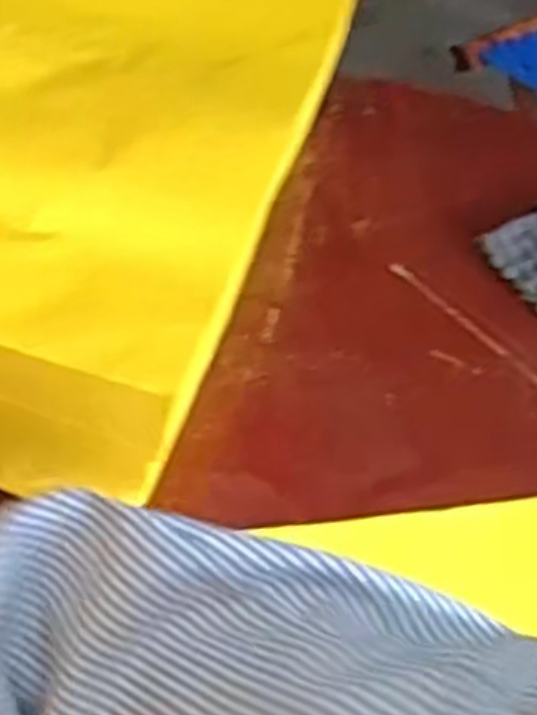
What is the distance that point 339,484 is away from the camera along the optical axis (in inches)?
21.74

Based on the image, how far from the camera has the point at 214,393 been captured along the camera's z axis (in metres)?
0.59

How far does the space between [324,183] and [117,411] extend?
0.986ft

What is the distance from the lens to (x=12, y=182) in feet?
1.62

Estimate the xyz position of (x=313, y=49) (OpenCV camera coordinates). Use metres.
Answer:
(0.023, -0.167, 0.600)

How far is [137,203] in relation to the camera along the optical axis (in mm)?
496

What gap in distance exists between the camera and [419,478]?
565 mm

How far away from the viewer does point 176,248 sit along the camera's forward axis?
1.591 ft

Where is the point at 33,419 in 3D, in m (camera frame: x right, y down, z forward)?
(-0.106, 0.028, 0.472)

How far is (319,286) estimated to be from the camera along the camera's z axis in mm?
638

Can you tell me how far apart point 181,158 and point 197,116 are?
34mm

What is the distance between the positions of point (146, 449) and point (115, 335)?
5.1 centimetres

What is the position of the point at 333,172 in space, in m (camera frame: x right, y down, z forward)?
(0.040, -0.118, 0.703)

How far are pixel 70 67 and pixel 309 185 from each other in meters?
0.18

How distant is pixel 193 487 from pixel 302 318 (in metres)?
0.13

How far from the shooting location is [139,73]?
571 mm

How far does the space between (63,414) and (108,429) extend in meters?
0.02

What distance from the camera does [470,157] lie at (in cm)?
73.0
